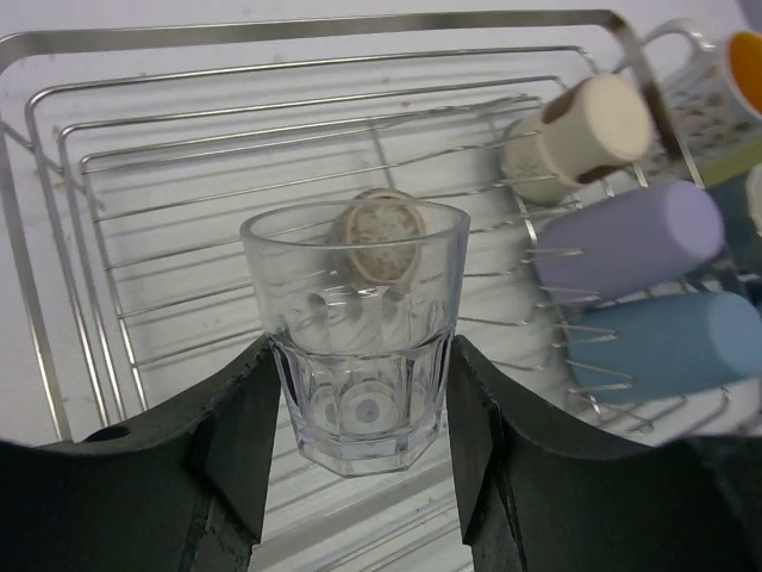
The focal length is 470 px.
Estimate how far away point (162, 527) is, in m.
0.067
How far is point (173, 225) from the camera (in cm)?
31.0
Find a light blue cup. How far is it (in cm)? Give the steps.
Position in the image: (692, 342)
Endpoints: (658, 298), (674, 395)
Span in pixels = sqrt((674 - 658)^2 + (395 - 298)^2) = 98 px
True span ≈ 6.3 cm
Depth = focal length * true span / span in pixels = 470 * 6.3 / 98 = 30.2 cm
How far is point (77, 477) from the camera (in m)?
0.048
